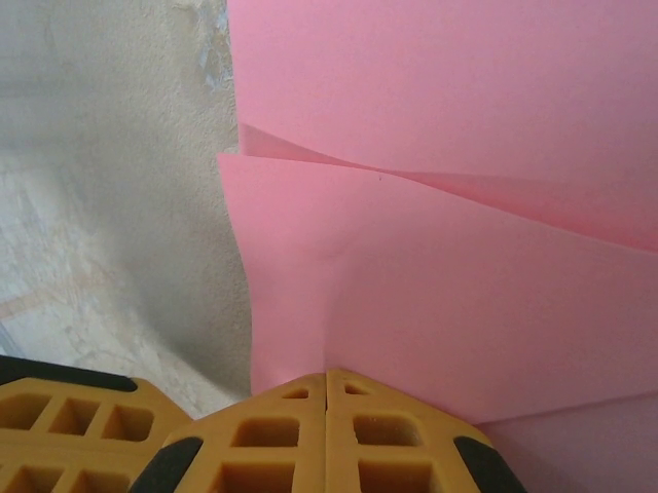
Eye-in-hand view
Quick one: depth of the surface at 292,59?
A. 4.7 centimetres
B. 3.0 centimetres
C. 7.3 centimetres
C
How far into the scene is the surface at 350,226, counting from the camera?
A. 44.7 centimetres
B. 24.7 centimetres
C. 13.7 centimetres
D. 7.6 centimetres
D
Has the surface at 264,27 got more than 20 centimetres of space between it and the camera?
A. No
B. Yes
A
Check which of the surface at 42,470 and the surface at 68,281 is farther from the camera.
A. the surface at 42,470
B. the surface at 68,281
B
distance from camera to the surface at 173,255?
A. 8.5 centimetres
B. 12.8 centimetres
B
What is the true 3D distance from the surface at 42,470 to the surface at 110,446?
1.2 centimetres
Checking: how far is the surface at 110,446 from my camera right now?
A. 8.8 centimetres
B. 4.8 centimetres
C. 16.1 centimetres
D. 2.6 centimetres
A
